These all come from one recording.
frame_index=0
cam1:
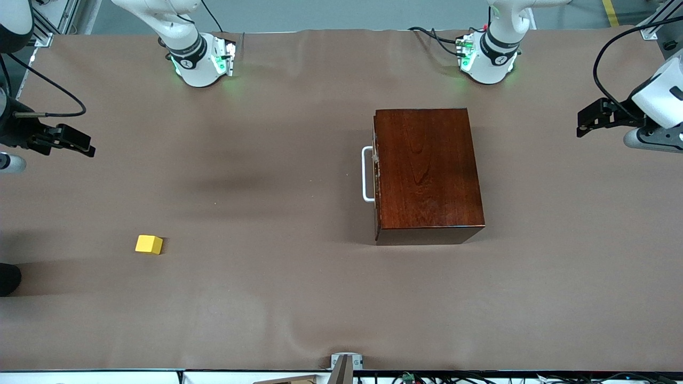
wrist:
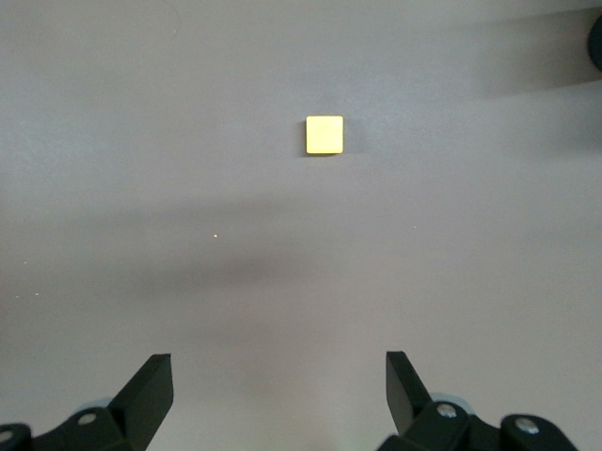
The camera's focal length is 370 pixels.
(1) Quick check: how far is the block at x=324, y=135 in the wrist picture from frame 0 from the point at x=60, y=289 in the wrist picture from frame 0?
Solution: around 49.1 centimetres
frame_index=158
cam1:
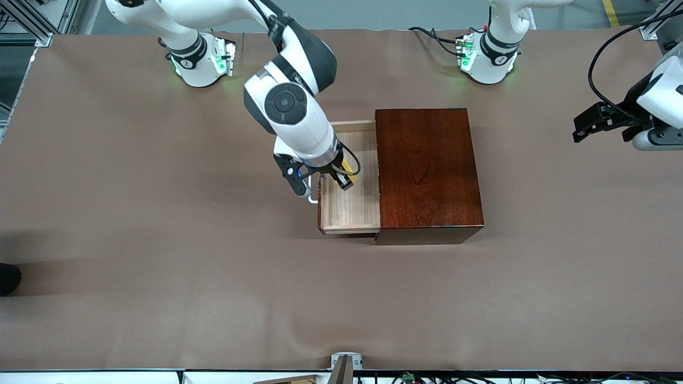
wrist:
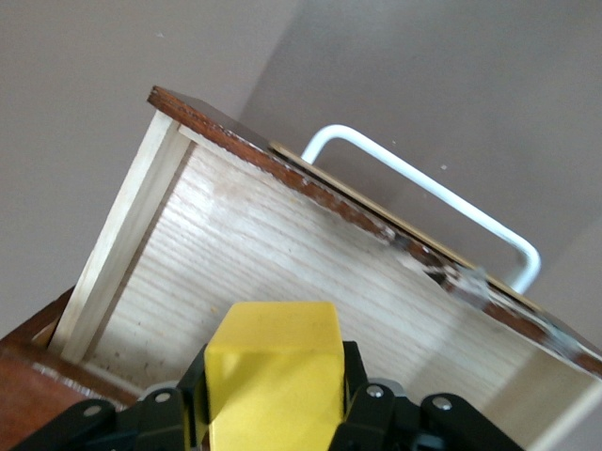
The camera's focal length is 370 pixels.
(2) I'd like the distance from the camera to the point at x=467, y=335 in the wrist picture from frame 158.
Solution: around 28.2 centimetres
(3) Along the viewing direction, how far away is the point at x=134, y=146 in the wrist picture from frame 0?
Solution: around 54.3 centimetres
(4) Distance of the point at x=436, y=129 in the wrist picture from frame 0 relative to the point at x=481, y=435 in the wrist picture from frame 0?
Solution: around 49.9 centimetres
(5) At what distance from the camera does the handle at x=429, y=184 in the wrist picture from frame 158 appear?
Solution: around 21.8 centimetres
